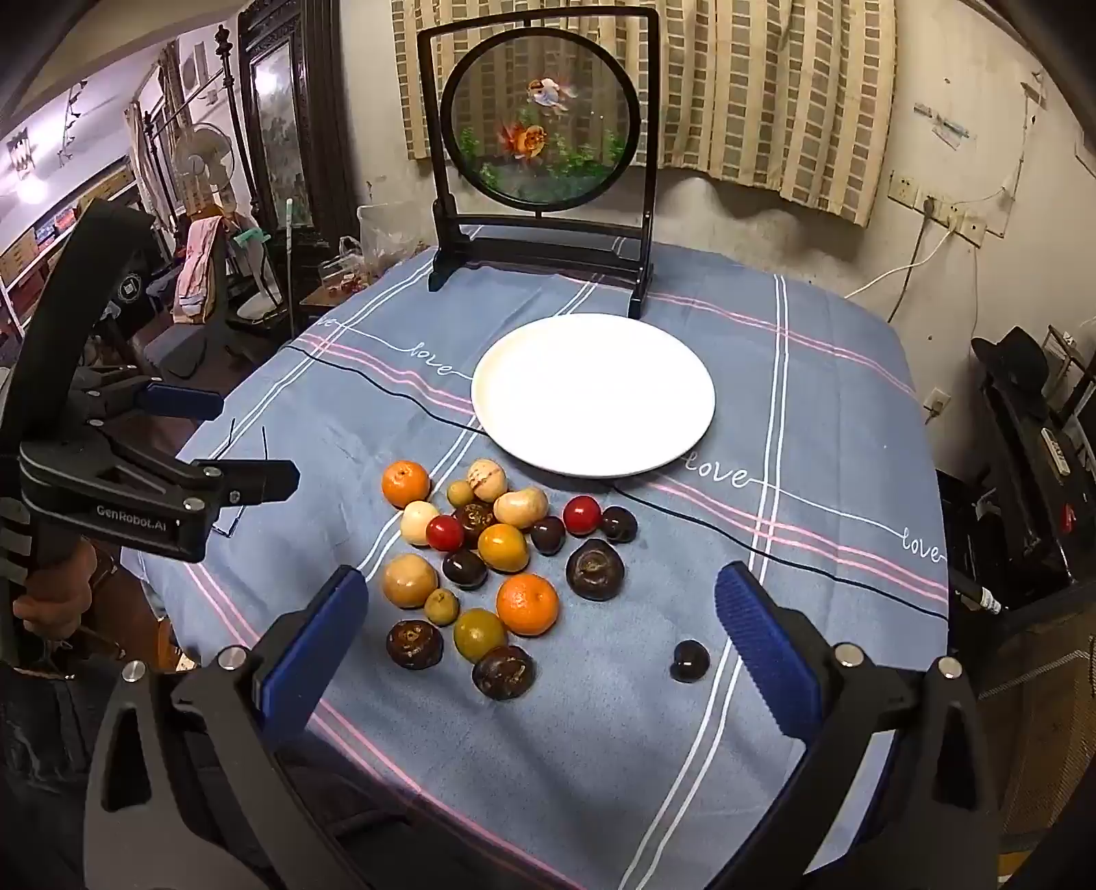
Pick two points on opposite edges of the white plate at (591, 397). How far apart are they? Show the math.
Actual size ~ 25.6 cm
Opposite edges: (472, 396), (714, 396)
Size in the image = 714 - 472 = 242 px
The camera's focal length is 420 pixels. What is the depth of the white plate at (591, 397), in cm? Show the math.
Depth = focal length * actual size / size in the image = 420 * 25.6 / 242 = 44.4 cm
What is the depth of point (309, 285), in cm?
154.2
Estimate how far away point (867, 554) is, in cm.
29.8
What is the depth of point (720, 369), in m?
0.48
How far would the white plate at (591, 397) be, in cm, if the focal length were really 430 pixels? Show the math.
Depth = focal length * actual size / size in the image = 430 * 25.6 / 242 = 45.5 cm
